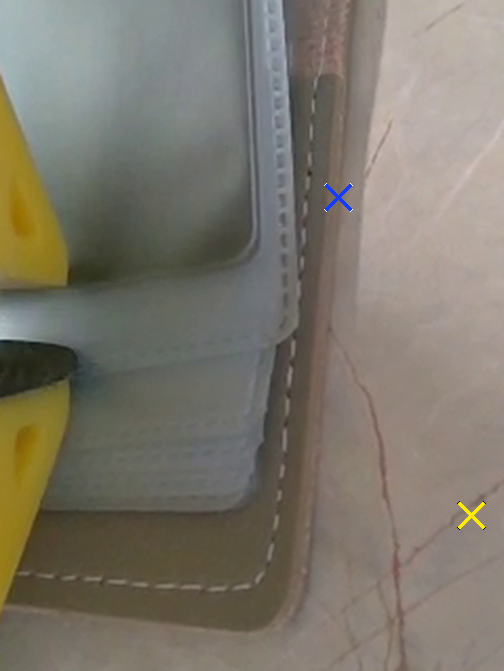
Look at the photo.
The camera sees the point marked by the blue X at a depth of 3.5 inches.
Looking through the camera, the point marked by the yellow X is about 2.8 inches away.
